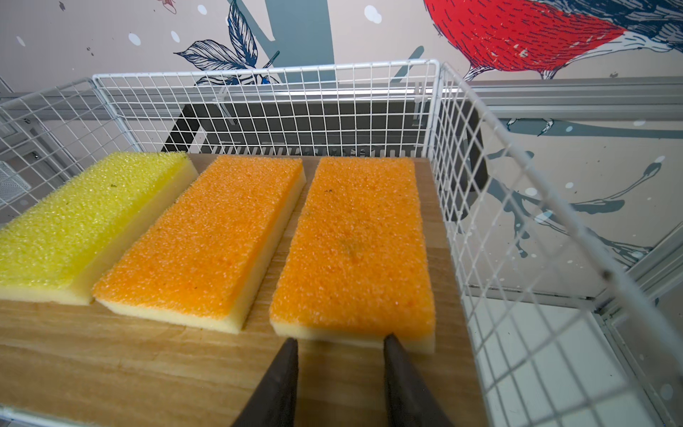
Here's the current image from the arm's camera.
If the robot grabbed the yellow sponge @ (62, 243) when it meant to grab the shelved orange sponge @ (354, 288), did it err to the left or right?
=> left
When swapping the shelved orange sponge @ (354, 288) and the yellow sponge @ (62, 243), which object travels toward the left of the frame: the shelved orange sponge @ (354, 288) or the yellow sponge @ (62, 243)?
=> the shelved orange sponge
